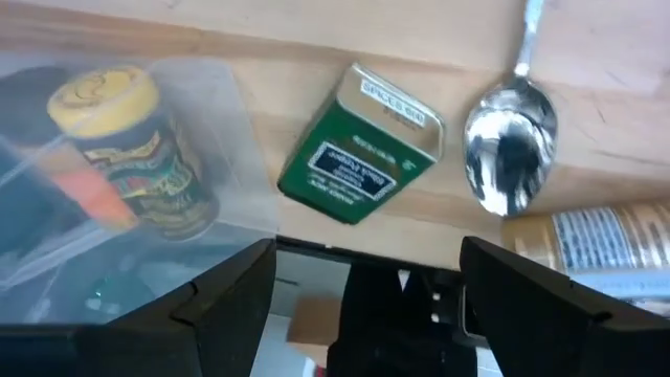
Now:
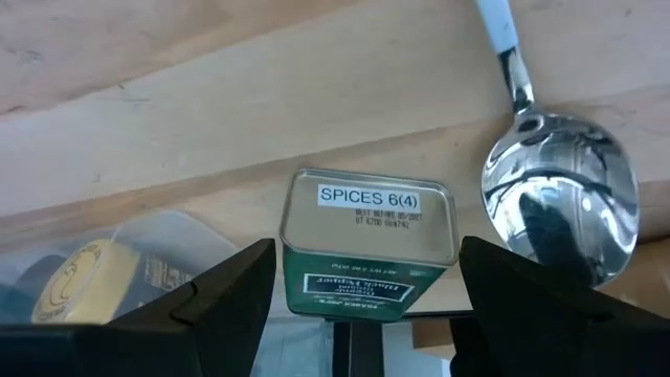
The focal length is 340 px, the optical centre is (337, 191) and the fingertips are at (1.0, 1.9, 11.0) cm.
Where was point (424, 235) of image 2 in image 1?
[423, 141]
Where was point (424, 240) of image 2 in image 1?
[422, 144]
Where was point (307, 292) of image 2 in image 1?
[310, 167]
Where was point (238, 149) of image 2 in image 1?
[317, 26]
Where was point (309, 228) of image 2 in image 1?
[351, 102]
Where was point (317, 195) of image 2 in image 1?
[361, 85]
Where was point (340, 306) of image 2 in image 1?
[324, 193]
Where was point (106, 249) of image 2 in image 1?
[142, 78]
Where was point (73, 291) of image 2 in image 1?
[108, 94]
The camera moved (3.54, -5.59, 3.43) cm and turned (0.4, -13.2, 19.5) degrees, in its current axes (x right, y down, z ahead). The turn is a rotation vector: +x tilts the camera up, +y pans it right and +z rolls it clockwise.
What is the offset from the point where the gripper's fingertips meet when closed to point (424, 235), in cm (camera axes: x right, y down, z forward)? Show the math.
In image 1: (423, 141)
Lens distortion: small
Without the rotation = (423, 141) rotated by (-0.4, 13.2, -19.5) degrees = (487, 97)
Parallax in y = 97 - 235 = -138 px
Pixels from centre = 97 - 191 = -94 px
Depth = (focal length × move down - pixels from centre × move ahead) / parallax = (340 × (-5.59) - (-94) × 3.43) / (-138) = (-1900.6 - (-322.42)) / (-138) = -1578.18 / (-138) = 11.4 cm
Right of the camera = (x - centre x) × depth / focal length = (424 - 337) × 11.4 / 340 = 2.9 cm
Down from the camera = (y - centre y) × depth / focal length = (235 - 191) × 11.4 / 340 = 1.5 cm
From the fingertips = (right, down, depth) - fingertips = (2.9, 1.5, 11.4) - (1.0, 1.9, 11.0) = (1.9, -0.4, 0.4) cm
Would closing now pinch that exact spot? maybe
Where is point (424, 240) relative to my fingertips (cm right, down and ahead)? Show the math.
In image 1: (422, 144)
Lens distortion: small
Without the rotation = (422, 144) rotated by (-0.4, 13.2, -19.5) degrees = (487, 101)
Parallax in y = 101 - 240 = -139 px
Pixels from centre = 101 - 191 = -90 px
Depth = (focal length × move down - pixels from centre × move ahead) / parallax = (340 × (-5.59) - (-90) × 3.43) / (-139) = (-1900.6 - (-308.7)) / (-139) = -1591.9 / (-139) = 11.5 cm
Right of the camera = (x - centre x) × depth / focal length = (424 - 337) × 11.5 / 340 = 2.9 cm
Down from the camera = (y - centre y) × depth / focal length = (240 - 191) × 11.5 / 340 = 1.7 cm
From the fingertips = (right, down, depth) - fingertips = (2.9, 1.7, 11.5) - (1.0, 1.9, 11.0) = (1.9, -0.2, 0.5) cm
Would closing now pinch that exact spot? maybe
